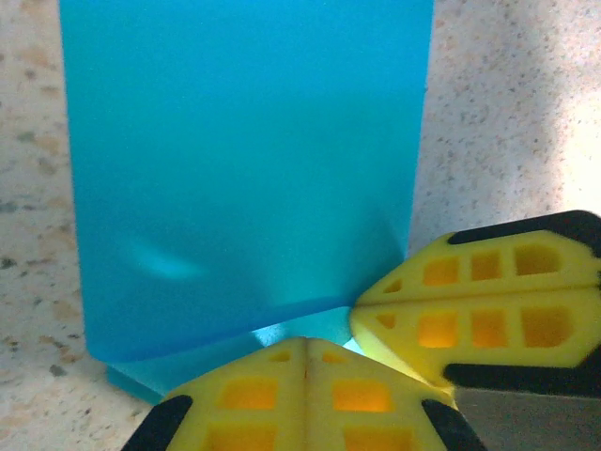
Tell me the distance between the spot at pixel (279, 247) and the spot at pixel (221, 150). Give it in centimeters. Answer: 3.0cm
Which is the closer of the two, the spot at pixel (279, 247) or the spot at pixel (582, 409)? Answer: The spot at pixel (582, 409)
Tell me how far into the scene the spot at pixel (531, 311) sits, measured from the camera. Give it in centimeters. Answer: 8.5cm
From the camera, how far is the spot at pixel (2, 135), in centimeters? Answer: 6.0cm
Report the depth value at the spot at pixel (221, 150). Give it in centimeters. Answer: 8.4cm
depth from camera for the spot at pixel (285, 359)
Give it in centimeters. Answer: 8.0cm
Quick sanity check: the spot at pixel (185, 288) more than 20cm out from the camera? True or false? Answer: False
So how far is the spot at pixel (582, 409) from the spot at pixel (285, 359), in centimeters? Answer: 5.8cm
